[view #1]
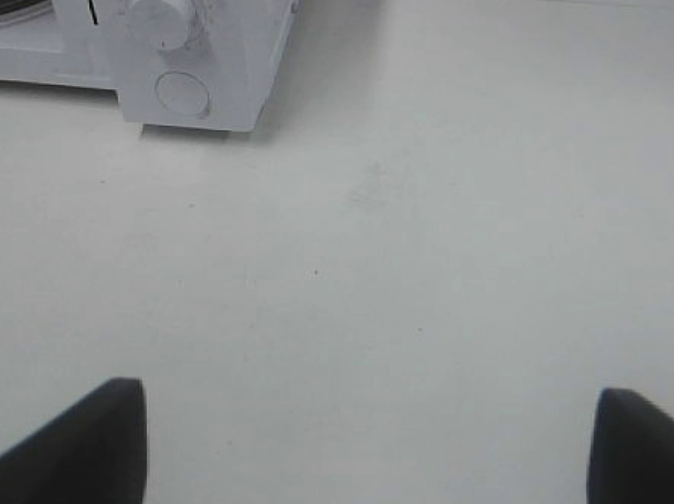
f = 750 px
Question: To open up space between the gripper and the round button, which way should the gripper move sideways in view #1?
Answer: right

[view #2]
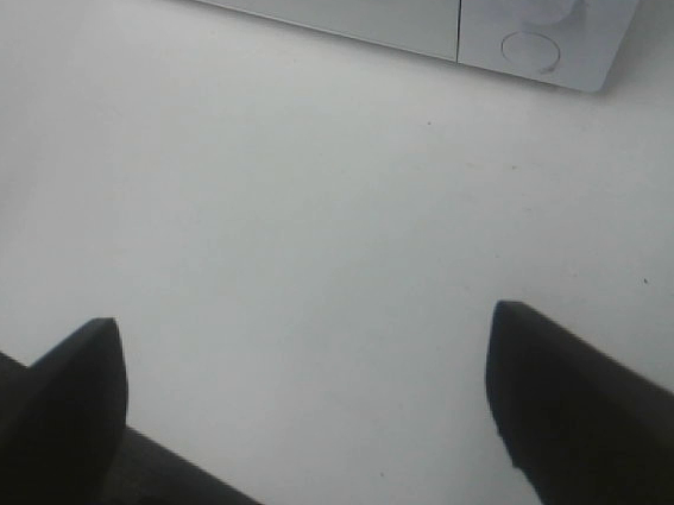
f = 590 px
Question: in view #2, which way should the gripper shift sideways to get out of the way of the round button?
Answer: left

